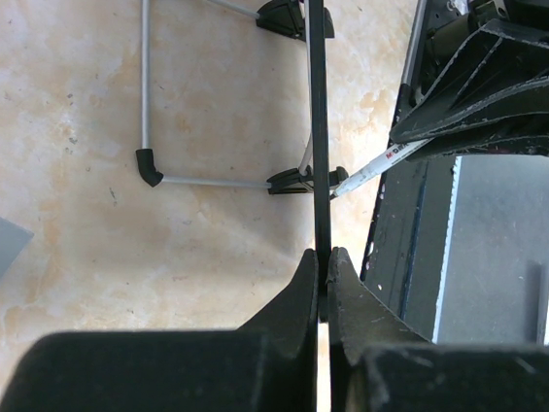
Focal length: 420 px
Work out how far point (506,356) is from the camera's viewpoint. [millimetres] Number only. 31
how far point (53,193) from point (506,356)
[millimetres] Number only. 277
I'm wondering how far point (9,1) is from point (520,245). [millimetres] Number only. 649
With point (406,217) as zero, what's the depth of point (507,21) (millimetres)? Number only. -237
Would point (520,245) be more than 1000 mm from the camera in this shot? no
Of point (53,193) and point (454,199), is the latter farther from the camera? yes
